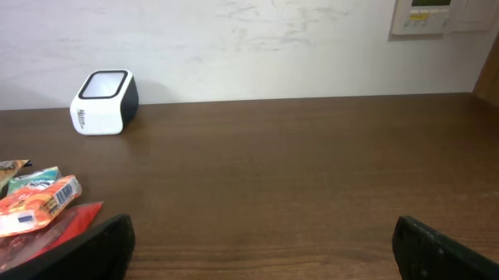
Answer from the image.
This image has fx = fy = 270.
1. Which edge of the image, left or right, is the barcode strip closer to than the gripper is? Answer in JSON.
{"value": "left"}
2. The orange packet at x=30, y=208 would linger in the frame longest under a pan in which direction, left or right? Answer in JSON.
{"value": "left"}
3. Hand placement for shoving the orange packet at x=30, y=208 away from the gripper: right or left side of it, from the camera's view? Answer in JSON.
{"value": "right"}
4. Pushing the red snack packet at x=22, y=246 from its right side in the image, would it travel toward the middle or the edge of the photo? Answer in JSON.
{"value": "the edge"}
5. From the camera's view, does the barcode strip add to the count of things on the gripper's right side? Answer in JSON.
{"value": "no"}
